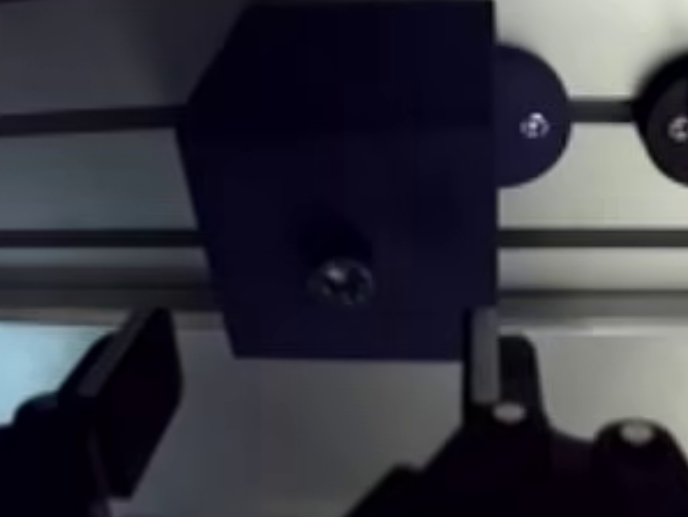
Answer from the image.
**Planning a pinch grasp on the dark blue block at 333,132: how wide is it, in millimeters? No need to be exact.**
I'd estimate 72 mm.

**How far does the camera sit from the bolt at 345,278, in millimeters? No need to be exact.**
I'd estimate 217 mm.

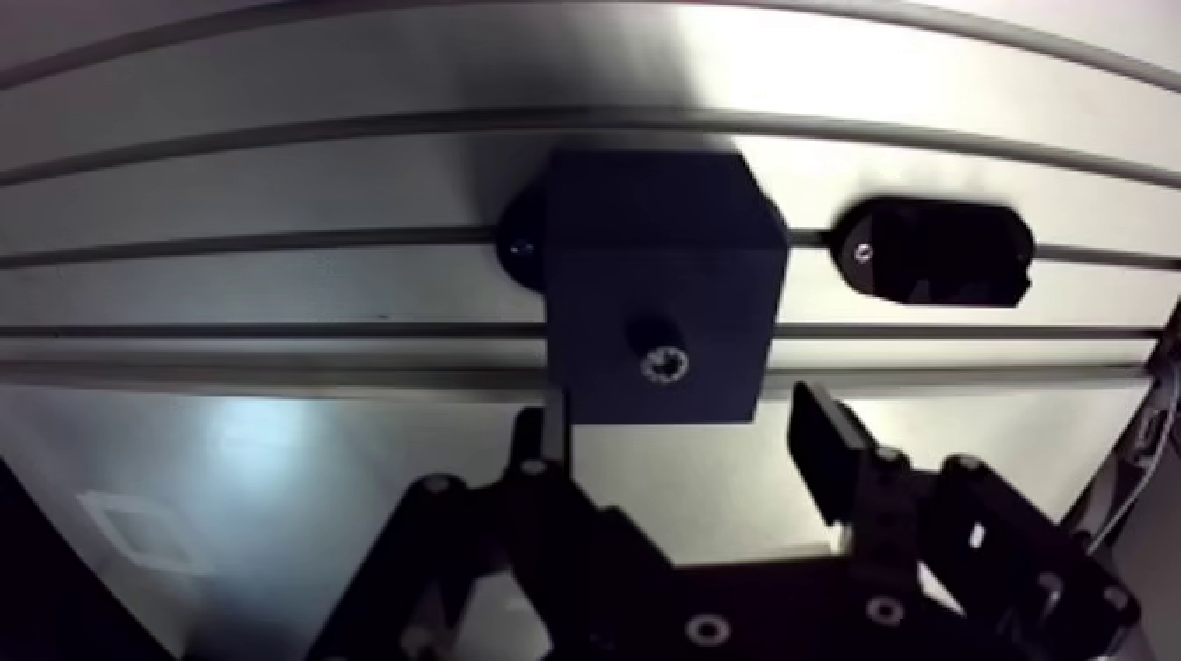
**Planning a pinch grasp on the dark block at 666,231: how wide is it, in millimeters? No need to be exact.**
I'd estimate 73 mm.

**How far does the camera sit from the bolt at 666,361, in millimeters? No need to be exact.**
I'd estimate 215 mm.

